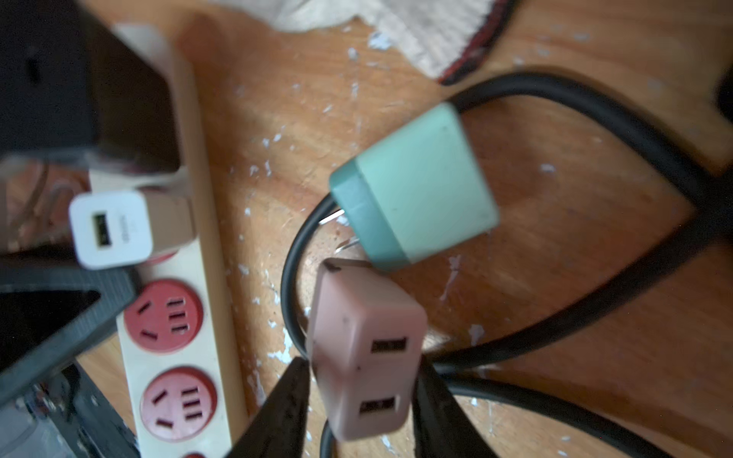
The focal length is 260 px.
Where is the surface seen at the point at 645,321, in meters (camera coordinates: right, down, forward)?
(0.095, 0.030, 0.085)

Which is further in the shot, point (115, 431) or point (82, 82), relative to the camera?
point (115, 431)

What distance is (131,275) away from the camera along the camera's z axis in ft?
0.39

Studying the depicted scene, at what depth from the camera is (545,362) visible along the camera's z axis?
9.8 centimetres

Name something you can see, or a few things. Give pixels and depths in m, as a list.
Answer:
- pink plug (365,337): 0.075 m

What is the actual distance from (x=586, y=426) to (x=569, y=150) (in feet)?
0.30

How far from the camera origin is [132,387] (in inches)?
5.51

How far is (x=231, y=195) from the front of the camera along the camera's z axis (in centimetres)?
15.4

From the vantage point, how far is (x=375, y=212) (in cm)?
8.8

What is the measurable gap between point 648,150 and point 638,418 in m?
0.09

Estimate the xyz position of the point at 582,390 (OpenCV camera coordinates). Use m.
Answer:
(0.082, 0.057, 0.094)

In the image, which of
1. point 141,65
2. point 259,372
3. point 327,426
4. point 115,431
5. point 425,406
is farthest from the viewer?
point 115,431

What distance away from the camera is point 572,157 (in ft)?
0.29

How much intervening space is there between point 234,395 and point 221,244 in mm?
86

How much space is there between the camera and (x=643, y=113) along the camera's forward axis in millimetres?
80

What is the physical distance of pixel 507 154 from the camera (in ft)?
0.31

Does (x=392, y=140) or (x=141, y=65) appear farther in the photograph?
(x=141, y=65)

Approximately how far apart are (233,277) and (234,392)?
0.06 meters
